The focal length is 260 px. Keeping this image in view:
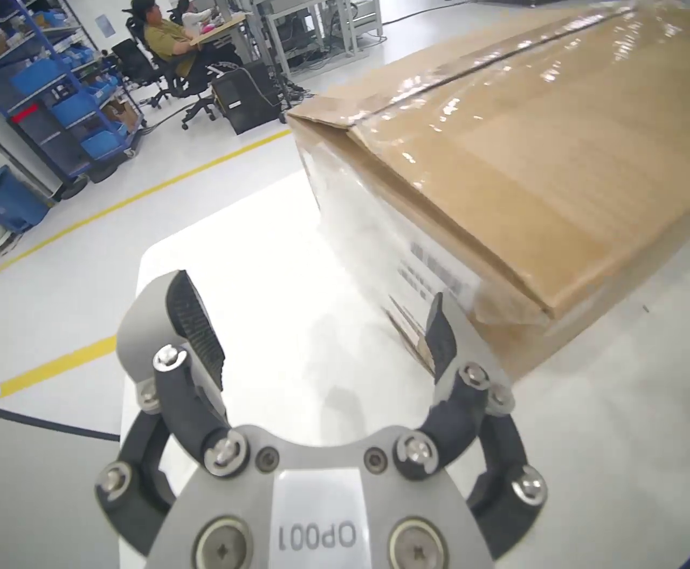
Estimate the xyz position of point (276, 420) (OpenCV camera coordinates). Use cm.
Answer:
(-4.6, 12.5, 22.7)

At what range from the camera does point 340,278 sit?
0.307m

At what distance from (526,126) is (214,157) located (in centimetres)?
254.0

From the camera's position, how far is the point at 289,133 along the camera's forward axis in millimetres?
2094

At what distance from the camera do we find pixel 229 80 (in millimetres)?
2084

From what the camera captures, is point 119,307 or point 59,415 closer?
point 59,415

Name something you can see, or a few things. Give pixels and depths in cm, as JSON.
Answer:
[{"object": "box", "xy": [512, 139], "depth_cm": 11.1}]

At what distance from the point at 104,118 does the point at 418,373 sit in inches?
145.35

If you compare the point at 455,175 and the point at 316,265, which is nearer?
the point at 455,175

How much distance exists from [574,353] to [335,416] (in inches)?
7.97

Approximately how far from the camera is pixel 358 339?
0.256m

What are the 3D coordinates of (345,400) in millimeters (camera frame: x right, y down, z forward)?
(16, 105, 224)

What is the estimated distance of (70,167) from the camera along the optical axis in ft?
8.712

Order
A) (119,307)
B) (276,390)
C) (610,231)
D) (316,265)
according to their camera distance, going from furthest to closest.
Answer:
1. (119,307)
2. (316,265)
3. (276,390)
4. (610,231)

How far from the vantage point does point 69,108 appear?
7.599 ft

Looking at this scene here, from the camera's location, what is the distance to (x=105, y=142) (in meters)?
2.617

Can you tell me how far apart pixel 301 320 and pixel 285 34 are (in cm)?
431.8

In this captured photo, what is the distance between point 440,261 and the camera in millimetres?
112
